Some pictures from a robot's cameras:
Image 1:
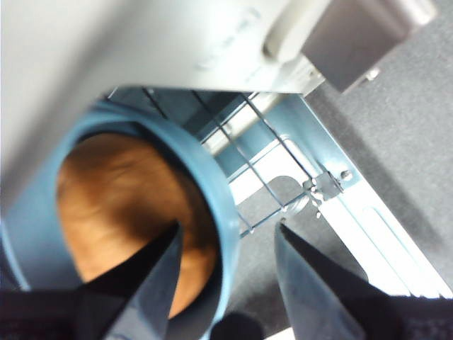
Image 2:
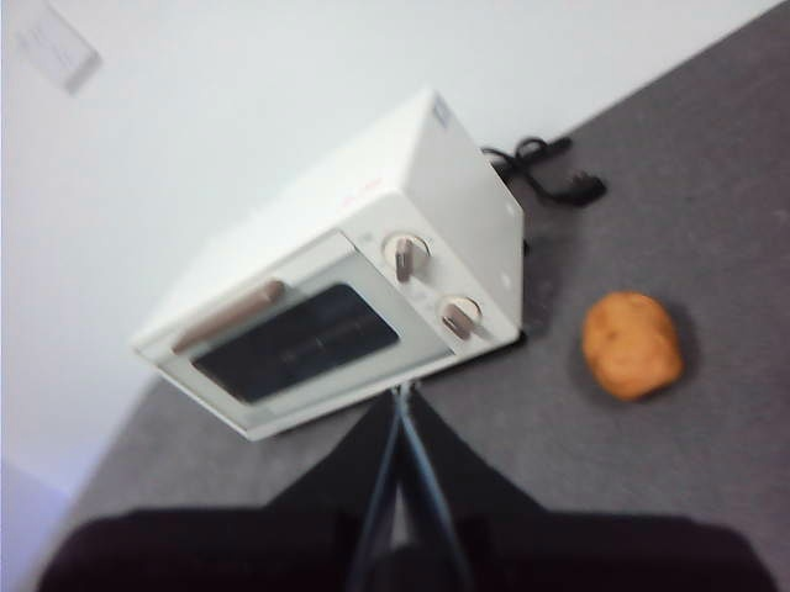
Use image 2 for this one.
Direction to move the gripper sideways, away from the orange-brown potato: left.
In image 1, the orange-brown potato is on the left.
